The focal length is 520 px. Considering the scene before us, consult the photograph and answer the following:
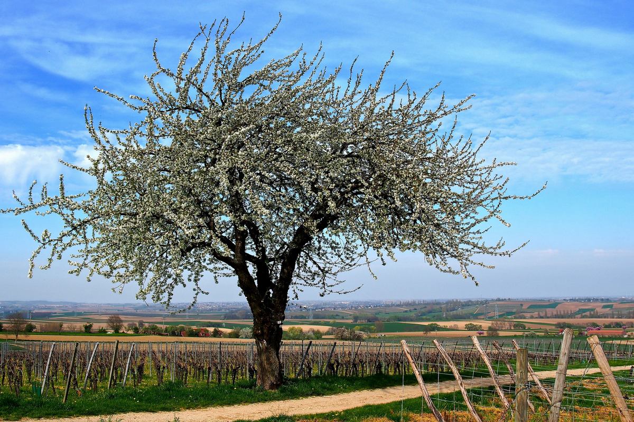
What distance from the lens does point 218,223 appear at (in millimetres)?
16266

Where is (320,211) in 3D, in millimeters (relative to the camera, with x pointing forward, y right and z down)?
(16859, 129, 26)

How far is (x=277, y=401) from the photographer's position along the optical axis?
15602 mm

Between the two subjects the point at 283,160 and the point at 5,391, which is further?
the point at 5,391

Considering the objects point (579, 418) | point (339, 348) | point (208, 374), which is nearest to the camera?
point (579, 418)

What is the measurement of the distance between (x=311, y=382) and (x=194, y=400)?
4.45 metres

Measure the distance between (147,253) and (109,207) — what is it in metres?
1.90

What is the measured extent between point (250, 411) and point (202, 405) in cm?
155

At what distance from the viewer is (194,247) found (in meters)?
16.8

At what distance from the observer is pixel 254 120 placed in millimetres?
16203

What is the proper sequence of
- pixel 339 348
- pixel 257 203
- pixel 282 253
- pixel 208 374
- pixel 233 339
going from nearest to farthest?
pixel 257 203 < pixel 282 253 < pixel 208 374 < pixel 339 348 < pixel 233 339

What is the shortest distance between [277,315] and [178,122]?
7.12 metres

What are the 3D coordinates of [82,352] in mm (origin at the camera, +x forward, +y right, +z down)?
(36938, -16784, 10101)

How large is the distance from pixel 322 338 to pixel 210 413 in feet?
209

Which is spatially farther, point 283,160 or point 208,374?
point 208,374

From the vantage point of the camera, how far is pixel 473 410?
11109 millimetres

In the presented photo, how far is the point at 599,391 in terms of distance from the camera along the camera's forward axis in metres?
19.2

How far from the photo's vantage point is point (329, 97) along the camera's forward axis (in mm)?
18188

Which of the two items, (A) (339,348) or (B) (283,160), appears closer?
(B) (283,160)

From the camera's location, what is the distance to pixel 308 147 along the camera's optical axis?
642 inches

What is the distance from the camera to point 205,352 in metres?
43.9

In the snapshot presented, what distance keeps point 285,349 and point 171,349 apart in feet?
24.1

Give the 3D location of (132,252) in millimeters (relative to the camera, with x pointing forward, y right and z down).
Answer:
(15969, -5689, 1298)
